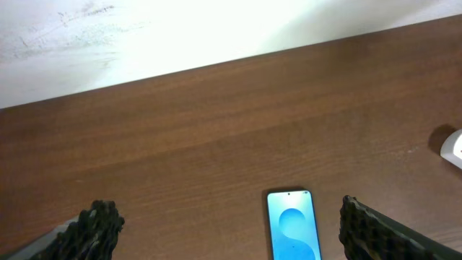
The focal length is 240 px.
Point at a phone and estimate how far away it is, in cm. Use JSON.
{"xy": [291, 209], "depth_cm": 37.9}
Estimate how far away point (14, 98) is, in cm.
40.6
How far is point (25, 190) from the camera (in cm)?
38.4
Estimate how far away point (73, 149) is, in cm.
40.5
